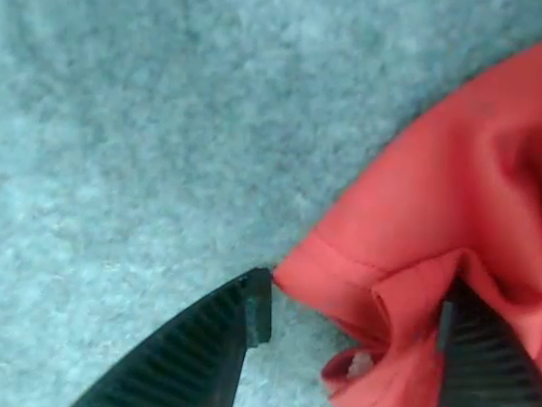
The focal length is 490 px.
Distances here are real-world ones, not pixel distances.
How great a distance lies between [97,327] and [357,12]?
0.339ft

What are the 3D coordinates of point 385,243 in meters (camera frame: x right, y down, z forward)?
(0.025, 0.009, 0.105)

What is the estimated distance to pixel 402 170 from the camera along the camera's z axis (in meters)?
0.10

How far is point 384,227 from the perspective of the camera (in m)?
0.10

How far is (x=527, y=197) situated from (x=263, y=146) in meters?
0.05

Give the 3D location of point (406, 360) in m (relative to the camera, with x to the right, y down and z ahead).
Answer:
(0.031, 0.036, 0.109)

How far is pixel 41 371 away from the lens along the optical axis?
14.6cm

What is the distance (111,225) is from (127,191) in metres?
0.01

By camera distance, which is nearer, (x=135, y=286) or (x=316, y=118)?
(x=316, y=118)

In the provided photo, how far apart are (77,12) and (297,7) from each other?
0.04m

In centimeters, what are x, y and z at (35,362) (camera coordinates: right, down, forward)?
(-6.7, 4.5, 14.4)

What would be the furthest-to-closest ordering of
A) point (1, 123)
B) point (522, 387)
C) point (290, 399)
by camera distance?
1. point (290, 399)
2. point (1, 123)
3. point (522, 387)

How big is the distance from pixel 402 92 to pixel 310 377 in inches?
3.25

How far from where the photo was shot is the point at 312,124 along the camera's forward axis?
0.10 meters

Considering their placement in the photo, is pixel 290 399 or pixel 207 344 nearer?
pixel 207 344

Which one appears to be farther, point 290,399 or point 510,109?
point 290,399

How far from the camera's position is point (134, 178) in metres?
0.11

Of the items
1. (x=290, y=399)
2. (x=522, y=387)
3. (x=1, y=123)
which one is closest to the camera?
(x=522, y=387)

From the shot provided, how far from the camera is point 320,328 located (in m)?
0.13

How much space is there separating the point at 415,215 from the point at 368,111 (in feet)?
0.08

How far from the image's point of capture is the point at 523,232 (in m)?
0.10

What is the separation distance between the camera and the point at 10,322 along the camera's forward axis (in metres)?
0.14

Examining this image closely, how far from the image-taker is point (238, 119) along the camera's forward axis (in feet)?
0.32
